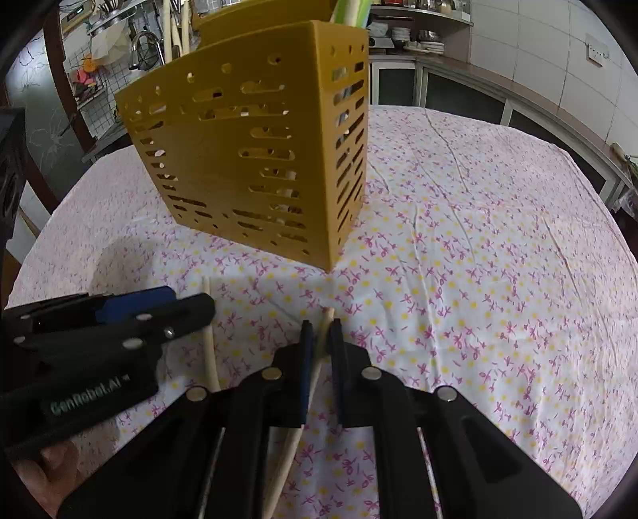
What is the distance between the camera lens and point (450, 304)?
127 mm

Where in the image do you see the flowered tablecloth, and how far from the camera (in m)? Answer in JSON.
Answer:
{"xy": [478, 239], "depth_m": 0.152}

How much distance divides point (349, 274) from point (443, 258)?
0.06 m

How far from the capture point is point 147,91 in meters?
0.09

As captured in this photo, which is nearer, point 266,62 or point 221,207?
point 266,62

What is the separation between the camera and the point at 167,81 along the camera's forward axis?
0.08 m

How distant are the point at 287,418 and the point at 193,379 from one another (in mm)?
81

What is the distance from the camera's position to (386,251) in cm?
15.4

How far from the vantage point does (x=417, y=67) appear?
0.86 metres

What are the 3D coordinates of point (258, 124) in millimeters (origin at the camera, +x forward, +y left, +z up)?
(88, 25, 57)

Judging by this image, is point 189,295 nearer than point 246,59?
No

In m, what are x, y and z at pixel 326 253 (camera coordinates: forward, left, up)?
(0.139, -0.004, 0.005)

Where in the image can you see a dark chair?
(12, 167)

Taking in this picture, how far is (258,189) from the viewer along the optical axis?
12.0 centimetres

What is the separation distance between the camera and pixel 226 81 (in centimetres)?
7.4

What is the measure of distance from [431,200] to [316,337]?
0.455ft

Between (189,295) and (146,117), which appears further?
(189,295)

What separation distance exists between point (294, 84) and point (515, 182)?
0.815 feet

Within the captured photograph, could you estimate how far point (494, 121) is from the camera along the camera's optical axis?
0.70 metres
